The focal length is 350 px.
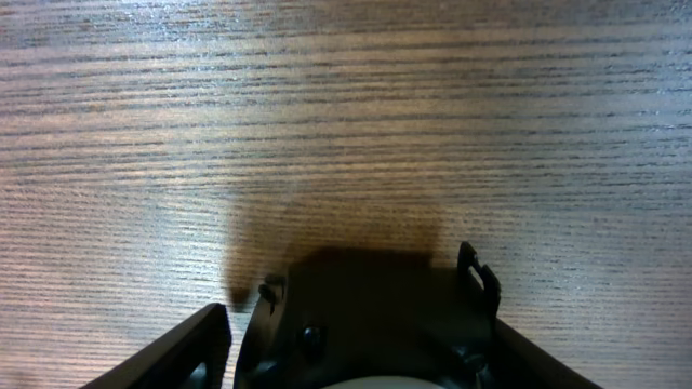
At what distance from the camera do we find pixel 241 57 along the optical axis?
7.3 centimetres

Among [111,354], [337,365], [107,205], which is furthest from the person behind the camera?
[111,354]

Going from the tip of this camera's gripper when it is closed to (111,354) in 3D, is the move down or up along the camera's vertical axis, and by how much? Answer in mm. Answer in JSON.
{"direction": "down", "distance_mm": 18}

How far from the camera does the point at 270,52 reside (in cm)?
7.3

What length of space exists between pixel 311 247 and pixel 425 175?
35 millimetres

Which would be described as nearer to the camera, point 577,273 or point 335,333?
point 335,333

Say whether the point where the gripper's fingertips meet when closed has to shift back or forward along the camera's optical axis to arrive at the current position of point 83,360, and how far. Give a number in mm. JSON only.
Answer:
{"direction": "forward", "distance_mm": 18}

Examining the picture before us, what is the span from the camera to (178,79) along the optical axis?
0.247 ft

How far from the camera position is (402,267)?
95mm

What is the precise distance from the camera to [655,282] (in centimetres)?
9.6

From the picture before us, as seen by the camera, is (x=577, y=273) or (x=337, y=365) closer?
(x=337, y=365)

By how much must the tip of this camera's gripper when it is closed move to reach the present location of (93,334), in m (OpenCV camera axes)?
(-0.078, 0.009, 0.013)

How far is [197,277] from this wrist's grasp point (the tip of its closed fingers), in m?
0.042

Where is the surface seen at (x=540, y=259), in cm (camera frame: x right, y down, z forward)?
(5.2, 1.7, 9.3)

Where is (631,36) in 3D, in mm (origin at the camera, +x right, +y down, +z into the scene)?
(58, -32, 70)

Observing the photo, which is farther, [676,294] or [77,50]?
[676,294]

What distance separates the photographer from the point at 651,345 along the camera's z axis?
0.347 feet

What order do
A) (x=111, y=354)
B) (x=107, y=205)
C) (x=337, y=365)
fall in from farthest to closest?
(x=111, y=354) → (x=107, y=205) → (x=337, y=365)

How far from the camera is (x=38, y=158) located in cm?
8.4

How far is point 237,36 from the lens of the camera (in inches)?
2.81

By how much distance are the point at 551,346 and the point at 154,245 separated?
0.394 ft

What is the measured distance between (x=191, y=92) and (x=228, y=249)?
0.134ft

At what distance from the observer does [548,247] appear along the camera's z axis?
92 mm

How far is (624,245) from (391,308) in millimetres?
68

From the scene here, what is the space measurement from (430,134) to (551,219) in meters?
0.039

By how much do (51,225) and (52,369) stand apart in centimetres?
5.8

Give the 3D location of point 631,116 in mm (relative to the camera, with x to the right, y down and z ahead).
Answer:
(63, -18, 77)
